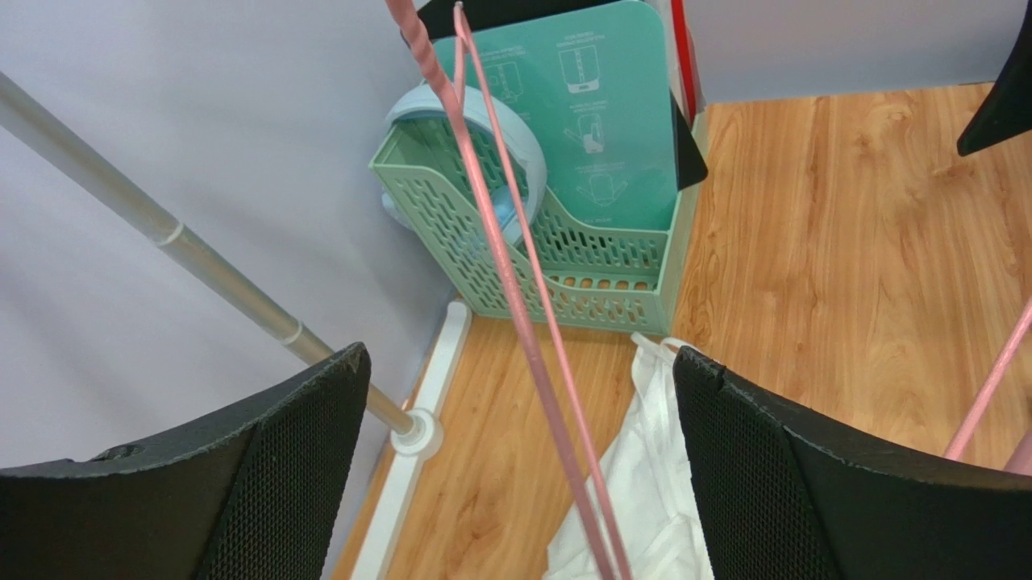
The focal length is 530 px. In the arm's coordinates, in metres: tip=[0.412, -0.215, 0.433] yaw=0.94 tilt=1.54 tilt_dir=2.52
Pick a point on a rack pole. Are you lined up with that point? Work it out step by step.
Rack pole: pixel (34, 126)
Spot straight below the gripper: below the picture
Gap right in the picture: about -0.240 m
Gap up in the picture: about 0.151 m
Picture right, in the arm's axes = (cos(yaw), sin(yaw)) = (cos(0.94), sin(0.94)) = (0.590, 0.808)
Picture up, in the arm's axes = (-sin(yaw), cos(yaw)) = (-0.808, 0.590)
Move = gap right * picture right + gap up * picture up = -0.240 * (0.590, 0.808) + 0.151 * (-0.808, 0.590) = (-0.264, -0.105) m
New position = tip + move = (0.412, -0.215) + (-0.264, -0.105) = (0.148, -0.320) m
Length of the move = sqrt((-0.264)^2 + (-0.105)^2) = 0.284 m
Lined up (within 0.02 m)? 0.284 >= 0.02, so no
